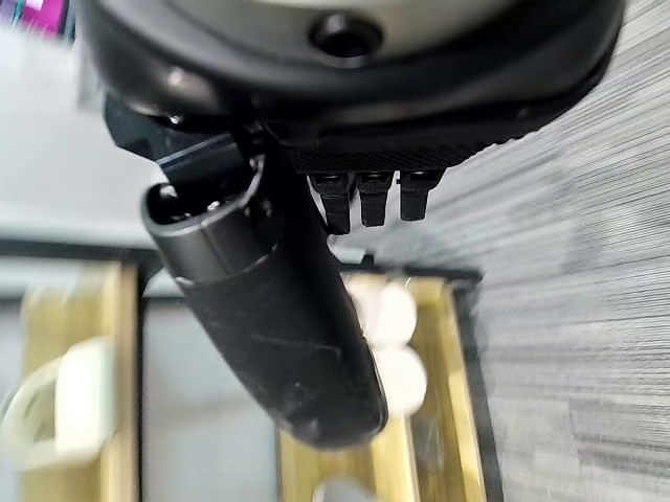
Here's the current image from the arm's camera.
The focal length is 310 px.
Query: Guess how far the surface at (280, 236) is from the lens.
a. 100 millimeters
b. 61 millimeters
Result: b
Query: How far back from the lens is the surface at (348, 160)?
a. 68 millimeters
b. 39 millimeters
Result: a
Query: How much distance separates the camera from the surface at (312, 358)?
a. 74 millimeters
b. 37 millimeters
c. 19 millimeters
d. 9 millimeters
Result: a
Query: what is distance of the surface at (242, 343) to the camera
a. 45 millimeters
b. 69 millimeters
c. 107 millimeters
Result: b
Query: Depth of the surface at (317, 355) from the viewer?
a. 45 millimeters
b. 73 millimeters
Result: b
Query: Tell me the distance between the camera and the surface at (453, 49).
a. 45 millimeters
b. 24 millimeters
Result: a
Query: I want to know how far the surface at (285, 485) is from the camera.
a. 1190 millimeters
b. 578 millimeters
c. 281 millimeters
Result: b
